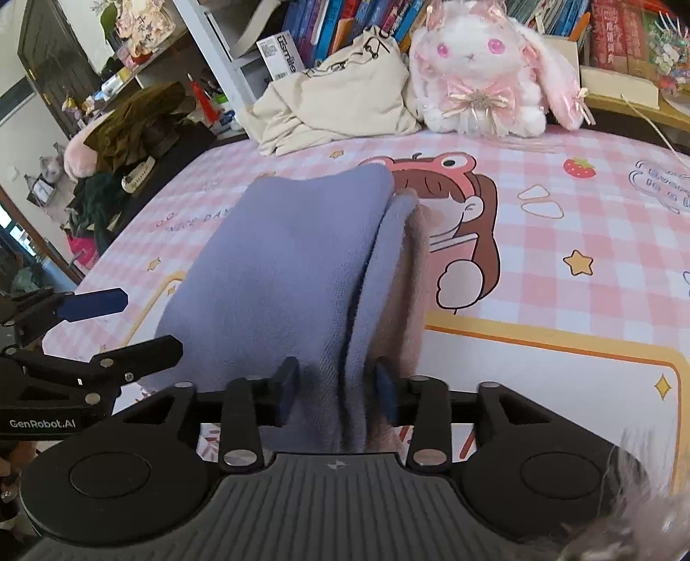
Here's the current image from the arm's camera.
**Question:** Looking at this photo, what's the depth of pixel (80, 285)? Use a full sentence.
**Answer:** Seen from the camera, pixel (80, 285) lies at a depth of 0.489 metres.

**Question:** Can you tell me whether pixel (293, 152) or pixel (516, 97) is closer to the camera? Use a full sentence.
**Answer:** Between pixel (516, 97) and pixel (293, 152), the nearer to the camera turns out to be pixel (516, 97).

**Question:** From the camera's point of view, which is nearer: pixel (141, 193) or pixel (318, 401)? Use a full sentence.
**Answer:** Pixel (141, 193) and pixel (318, 401) differ in depth, and the closer of them is pixel (318, 401).

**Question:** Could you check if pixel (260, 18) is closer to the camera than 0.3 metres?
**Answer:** no

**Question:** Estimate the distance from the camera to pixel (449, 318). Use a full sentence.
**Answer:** The depth at pixel (449, 318) is 0.200 metres.

